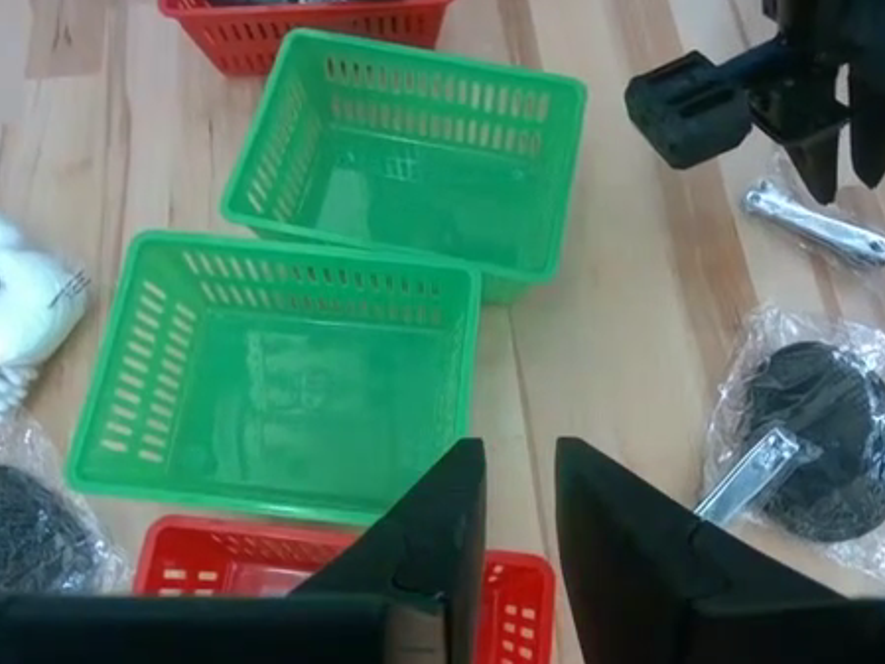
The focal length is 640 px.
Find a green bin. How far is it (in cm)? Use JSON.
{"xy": [410, 152], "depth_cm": 36.2}
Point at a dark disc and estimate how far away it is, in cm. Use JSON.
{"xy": [816, 395], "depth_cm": 30.7}
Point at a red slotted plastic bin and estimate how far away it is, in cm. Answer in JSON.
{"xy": [209, 556], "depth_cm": 26.9}
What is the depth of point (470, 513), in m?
0.076
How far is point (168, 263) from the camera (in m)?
0.290
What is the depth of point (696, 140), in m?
0.251
